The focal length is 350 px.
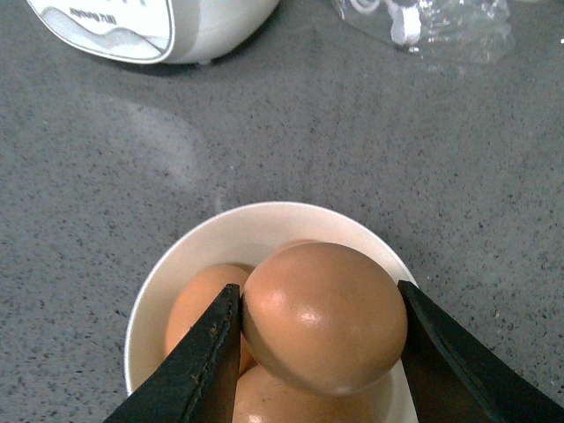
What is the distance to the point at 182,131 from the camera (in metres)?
0.274

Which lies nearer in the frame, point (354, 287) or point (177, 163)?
point (354, 287)

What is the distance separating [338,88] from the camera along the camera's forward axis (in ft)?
0.996

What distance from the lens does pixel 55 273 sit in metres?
0.203

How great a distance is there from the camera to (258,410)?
0.395 feet

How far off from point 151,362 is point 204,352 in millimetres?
82

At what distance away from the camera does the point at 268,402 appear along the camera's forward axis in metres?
0.121

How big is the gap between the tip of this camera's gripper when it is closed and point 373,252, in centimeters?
6.3

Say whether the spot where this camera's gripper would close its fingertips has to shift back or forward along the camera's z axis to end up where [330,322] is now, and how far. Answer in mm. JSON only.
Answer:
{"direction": "back", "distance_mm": 21}

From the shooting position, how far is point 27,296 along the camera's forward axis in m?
0.195

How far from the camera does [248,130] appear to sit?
272 millimetres

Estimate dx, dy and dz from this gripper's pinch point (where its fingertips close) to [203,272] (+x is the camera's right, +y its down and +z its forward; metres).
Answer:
(-0.044, 0.003, 0.058)

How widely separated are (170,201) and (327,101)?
0.503 feet

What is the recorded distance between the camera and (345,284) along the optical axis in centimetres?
8.4

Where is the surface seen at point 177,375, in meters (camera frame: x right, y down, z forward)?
(-0.020, 0.030, 0.066)

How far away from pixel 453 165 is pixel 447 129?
3.9cm

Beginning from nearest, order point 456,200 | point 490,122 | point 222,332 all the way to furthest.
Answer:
point 222,332, point 456,200, point 490,122

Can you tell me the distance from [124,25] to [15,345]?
9.10 inches

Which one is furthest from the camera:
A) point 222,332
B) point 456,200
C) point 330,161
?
point 330,161

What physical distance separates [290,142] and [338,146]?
36 mm

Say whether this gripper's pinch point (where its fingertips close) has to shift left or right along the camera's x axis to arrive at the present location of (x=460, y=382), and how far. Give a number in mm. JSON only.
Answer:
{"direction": "right", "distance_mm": 25}

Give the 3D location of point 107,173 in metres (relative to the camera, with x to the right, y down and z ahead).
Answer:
(-0.126, -0.031, 0.249)

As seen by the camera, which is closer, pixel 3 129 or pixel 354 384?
pixel 354 384

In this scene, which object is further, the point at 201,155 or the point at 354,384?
the point at 201,155

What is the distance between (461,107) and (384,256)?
0.658 feet

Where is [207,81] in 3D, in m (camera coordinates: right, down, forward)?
(-0.067, -0.121, 0.313)

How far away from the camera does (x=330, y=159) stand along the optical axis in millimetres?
252
